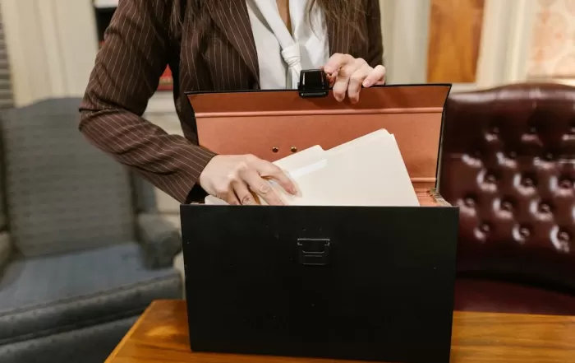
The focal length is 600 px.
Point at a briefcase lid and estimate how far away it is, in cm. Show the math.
Position in the image: (324, 123)
Endpoints: (196, 118), (440, 126)
Size in the image = √((440 - 196)² + (126 - 118)²) = 244 px
Real size ≈ 35.5 cm
Distance from the camera = focal length · real size / size in the image = 600 · 35.5 / 244 = 87.3 cm
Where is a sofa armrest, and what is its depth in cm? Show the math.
Position in the image: (158, 240)
Endpoints: (149, 213), (166, 267)
Size in the image = √((166 - 149)² + (267 - 213)²) = 57 px
Real size ≈ 16.0 cm
Distance from the camera = focal length · real size / size in the image = 600 · 16.0 / 57 = 168.4 cm
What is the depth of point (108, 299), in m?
1.55
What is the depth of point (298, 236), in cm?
76.2
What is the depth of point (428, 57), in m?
1.72
